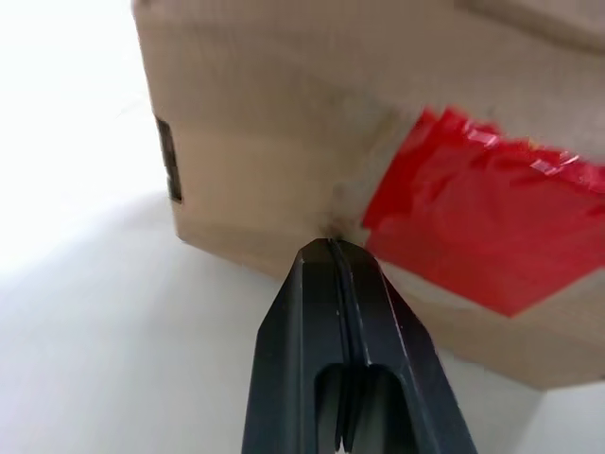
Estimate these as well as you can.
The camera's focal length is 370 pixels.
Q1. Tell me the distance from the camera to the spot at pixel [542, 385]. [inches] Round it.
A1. 5 in

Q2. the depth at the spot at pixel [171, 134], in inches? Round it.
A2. 3 in

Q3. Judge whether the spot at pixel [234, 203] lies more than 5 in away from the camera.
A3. No

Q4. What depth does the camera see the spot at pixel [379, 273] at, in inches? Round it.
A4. 3 in

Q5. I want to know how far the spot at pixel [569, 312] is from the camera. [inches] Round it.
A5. 3 in

